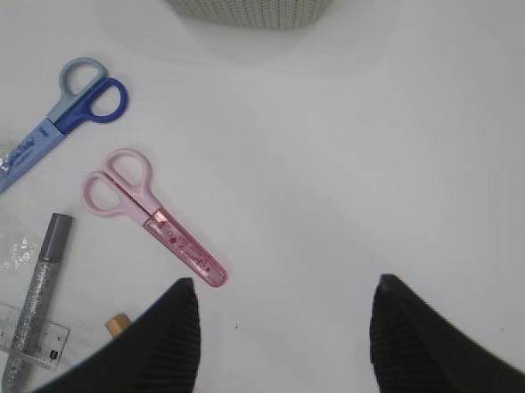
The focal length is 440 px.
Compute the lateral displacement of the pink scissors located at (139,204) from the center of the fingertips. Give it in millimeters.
It's 99 mm to the left.

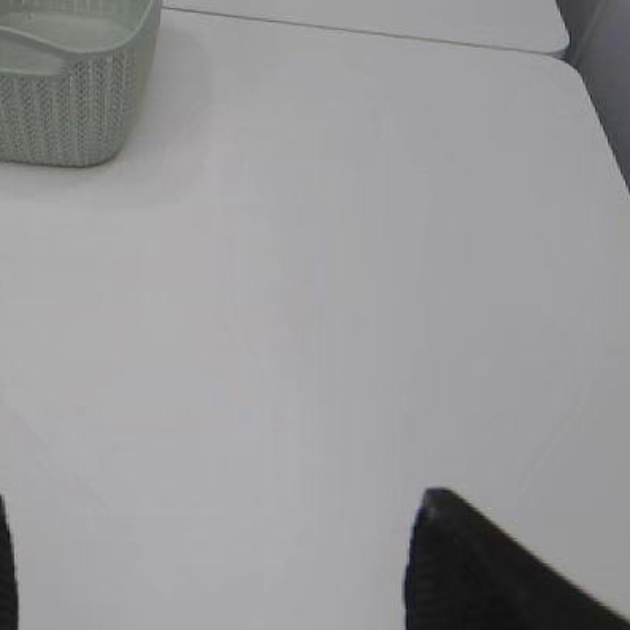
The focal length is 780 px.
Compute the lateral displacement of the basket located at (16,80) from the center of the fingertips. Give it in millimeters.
It's 101 mm to the left.

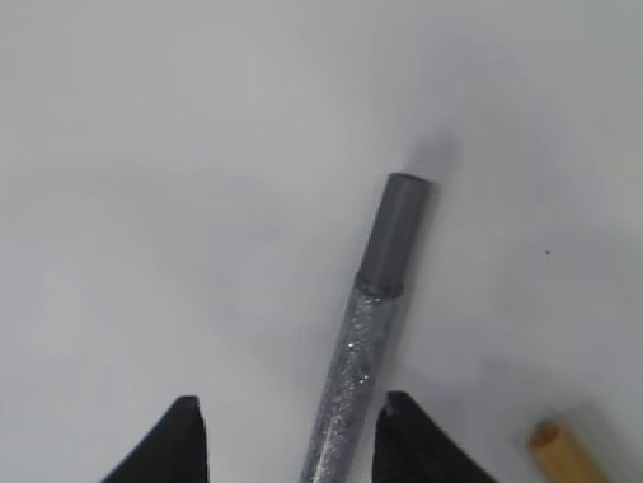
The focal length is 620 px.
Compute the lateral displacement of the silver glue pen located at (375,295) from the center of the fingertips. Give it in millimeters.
It's 24 mm to the right.

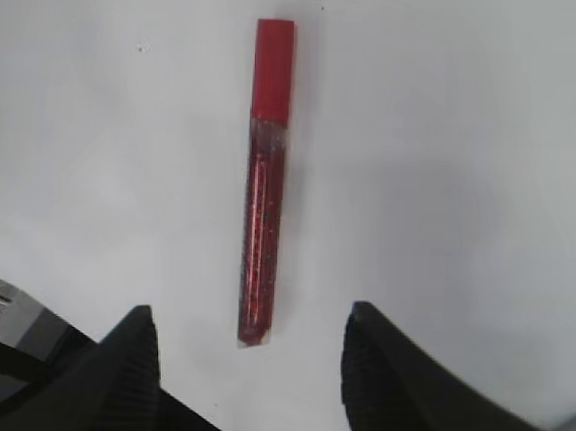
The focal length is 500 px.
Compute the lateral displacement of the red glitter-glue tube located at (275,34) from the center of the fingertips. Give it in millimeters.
It's 11 mm to the right.

